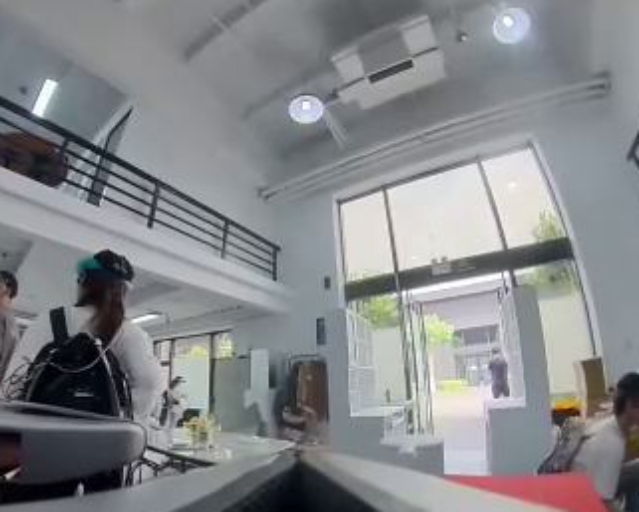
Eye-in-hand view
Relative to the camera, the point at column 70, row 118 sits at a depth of 3.40 m.
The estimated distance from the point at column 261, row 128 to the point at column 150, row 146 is 1.77 m.
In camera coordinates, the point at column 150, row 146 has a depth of 3.40 m.
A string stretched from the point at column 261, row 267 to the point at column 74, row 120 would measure 3.54 m.
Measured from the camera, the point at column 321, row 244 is 4.39 m away.
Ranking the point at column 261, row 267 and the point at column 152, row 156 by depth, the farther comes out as the point at column 261, row 267.
